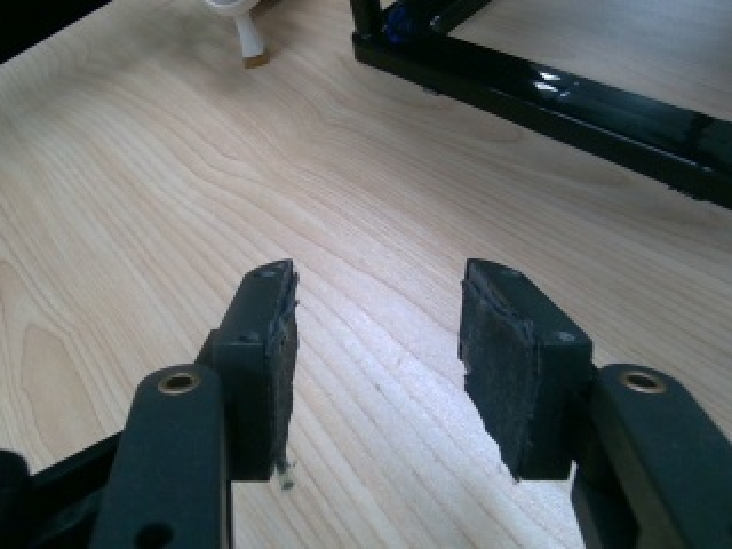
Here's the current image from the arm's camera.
Find the depth of point <303, 291>. Answer: ~0.201 metres.
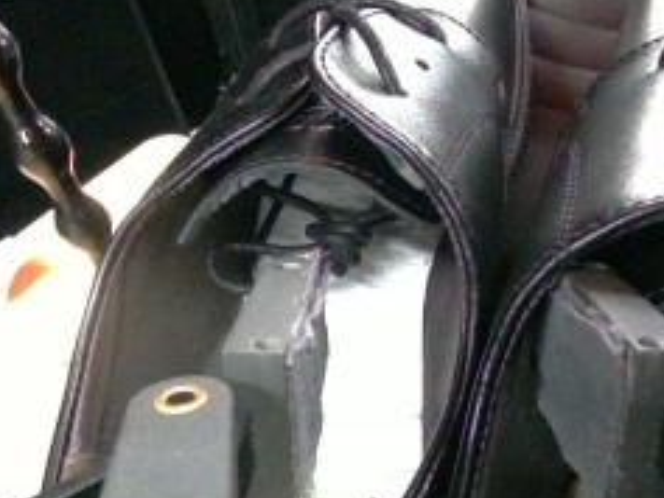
Find the depth of point <23, 264>. Answer: ~0.478 metres.
